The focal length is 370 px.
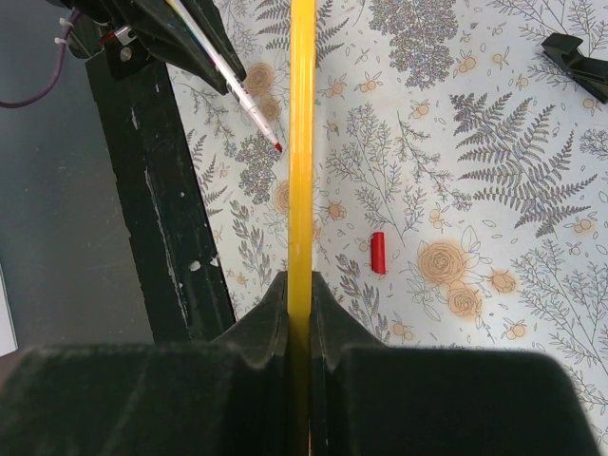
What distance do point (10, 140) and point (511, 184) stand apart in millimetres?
704

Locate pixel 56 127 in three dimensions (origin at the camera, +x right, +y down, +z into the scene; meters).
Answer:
(-0.368, -0.155, 0.547)

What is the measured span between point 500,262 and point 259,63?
1.107 ft

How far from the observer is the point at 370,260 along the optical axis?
0.383 m

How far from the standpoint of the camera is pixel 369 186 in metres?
0.386

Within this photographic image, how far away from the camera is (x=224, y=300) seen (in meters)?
0.438

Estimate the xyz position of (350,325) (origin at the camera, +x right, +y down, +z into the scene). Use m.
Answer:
(0.011, 0.023, 0.092)

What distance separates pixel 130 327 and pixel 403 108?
16.75 inches

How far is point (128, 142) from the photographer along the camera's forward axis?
1.632 feet

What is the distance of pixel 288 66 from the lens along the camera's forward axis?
422 mm

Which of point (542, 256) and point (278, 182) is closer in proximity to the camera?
point (542, 256)

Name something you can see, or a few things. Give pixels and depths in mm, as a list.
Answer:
- red cap [377, 253]: 372 mm
- marker [242, 91]: 252 mm

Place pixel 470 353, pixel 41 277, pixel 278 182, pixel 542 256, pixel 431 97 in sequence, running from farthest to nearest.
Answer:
pixel 41 277, pixel 278 182, pixel 431 97, pixel 542 256, pixel 470 353

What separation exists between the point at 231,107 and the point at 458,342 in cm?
35.7

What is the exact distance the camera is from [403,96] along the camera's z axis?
37.7cm

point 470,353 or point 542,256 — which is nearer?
point 470,353

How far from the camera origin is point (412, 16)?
37.7cm

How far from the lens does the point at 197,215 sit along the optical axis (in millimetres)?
456
